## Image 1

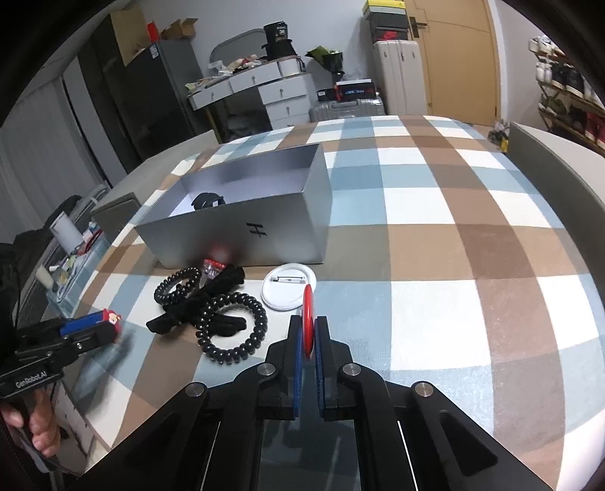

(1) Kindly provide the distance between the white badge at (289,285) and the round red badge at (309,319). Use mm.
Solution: approx. 60 mm
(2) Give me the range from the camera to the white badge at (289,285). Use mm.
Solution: approx. 168 mm
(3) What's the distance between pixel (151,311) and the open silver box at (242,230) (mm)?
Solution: approx. 128 mm
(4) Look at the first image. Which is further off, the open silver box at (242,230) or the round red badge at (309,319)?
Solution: the open silver box
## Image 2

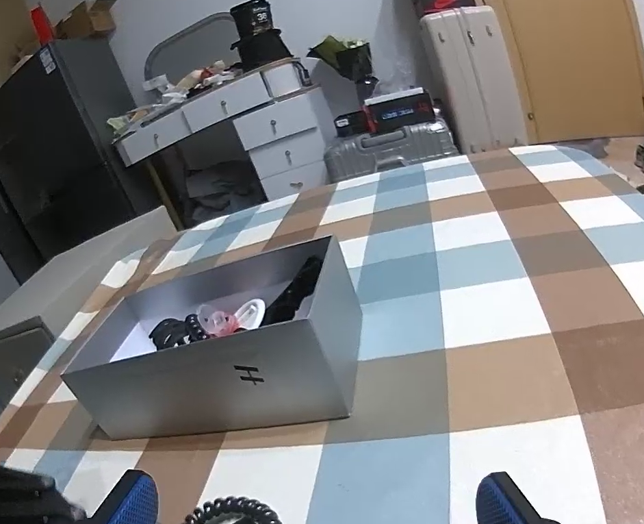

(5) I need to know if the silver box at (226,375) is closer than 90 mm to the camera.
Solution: no
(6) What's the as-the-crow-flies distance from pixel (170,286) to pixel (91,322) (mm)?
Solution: approx. 275 mm
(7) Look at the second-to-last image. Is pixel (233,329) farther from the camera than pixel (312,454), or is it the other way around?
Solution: pixel (233,329)
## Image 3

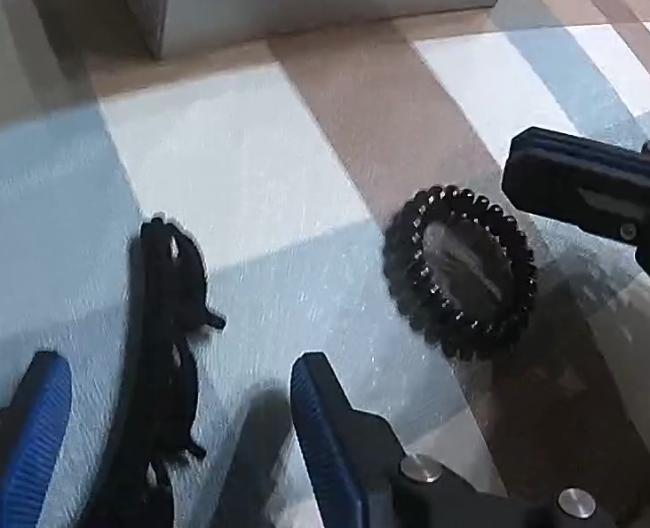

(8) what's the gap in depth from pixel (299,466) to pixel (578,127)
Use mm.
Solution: approx. 98 mm
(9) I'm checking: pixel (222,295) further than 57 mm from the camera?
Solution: yes
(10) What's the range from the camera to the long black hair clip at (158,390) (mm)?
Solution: approx. 117 mm
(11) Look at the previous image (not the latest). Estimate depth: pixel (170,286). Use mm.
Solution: approx. 297 mm
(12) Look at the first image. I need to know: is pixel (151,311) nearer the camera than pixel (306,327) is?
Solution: no
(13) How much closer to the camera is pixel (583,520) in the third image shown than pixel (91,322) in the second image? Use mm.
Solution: 417 mm
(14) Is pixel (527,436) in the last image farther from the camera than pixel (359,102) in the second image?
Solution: no
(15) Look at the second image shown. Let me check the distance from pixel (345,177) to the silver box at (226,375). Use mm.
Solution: approx. 1377 mm
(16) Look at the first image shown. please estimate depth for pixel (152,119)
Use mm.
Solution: approx. 1478 mm
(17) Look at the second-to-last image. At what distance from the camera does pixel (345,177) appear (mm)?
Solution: approx. 1523 mm
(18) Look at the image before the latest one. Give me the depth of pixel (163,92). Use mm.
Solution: approx. 1783 mm
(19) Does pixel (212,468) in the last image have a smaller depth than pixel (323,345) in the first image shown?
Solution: no
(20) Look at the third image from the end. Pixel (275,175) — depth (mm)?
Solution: approx. 226 mm
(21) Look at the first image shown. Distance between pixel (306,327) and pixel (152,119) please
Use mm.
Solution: approx. 2404 mm
